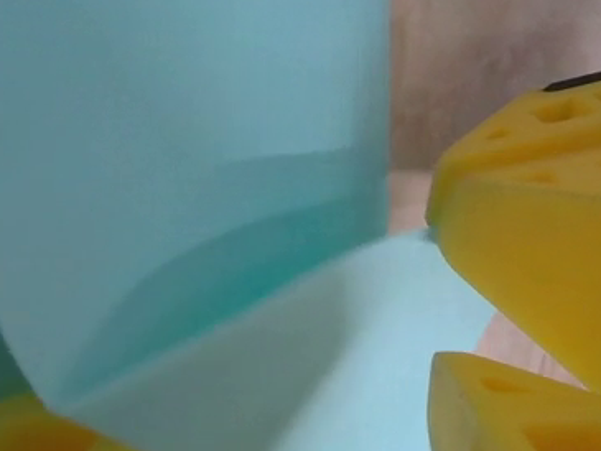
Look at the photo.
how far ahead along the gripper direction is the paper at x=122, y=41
Roughly 0.014 metres.
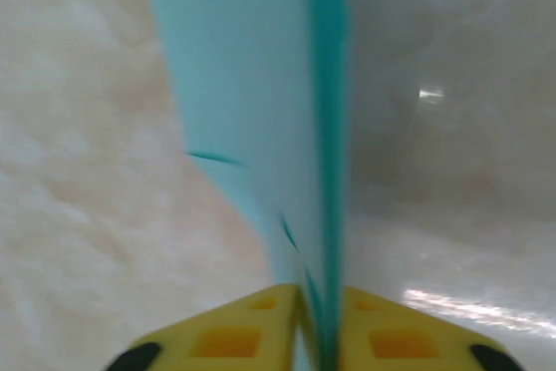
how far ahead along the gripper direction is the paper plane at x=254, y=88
Roughly 0.048 metres.
